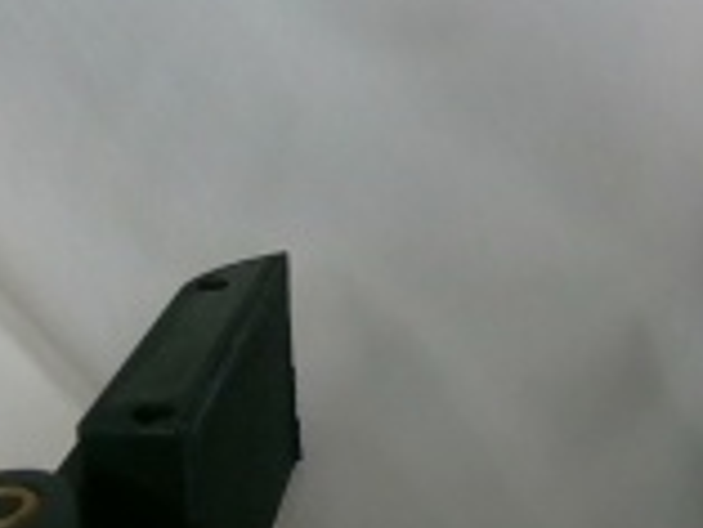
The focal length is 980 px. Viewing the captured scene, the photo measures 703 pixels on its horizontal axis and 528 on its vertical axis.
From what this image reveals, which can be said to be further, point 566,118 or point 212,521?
point 566,118

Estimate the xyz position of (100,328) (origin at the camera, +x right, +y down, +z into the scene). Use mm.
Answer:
(-32, 8, 129)

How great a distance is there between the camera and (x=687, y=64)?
14.1 cm

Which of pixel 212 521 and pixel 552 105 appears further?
pixel 552 105

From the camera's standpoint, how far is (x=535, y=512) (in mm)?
117

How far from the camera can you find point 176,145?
140 mm

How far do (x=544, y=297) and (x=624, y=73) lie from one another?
3.8 centimetres

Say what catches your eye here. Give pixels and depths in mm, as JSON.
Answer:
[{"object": "cloth", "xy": [499, 42], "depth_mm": 144}]

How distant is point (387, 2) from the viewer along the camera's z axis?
14.8 cm

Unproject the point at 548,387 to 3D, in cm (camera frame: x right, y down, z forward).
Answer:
(2.5, 1.6, 12.3)

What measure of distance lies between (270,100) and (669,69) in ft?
0.191

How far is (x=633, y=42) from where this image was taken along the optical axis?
143 mm

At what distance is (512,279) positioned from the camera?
12.9 cm

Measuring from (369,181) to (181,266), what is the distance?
0.092ft

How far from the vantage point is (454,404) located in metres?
0.123

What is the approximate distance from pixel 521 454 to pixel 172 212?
5.7 cm

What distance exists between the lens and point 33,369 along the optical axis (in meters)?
0.128
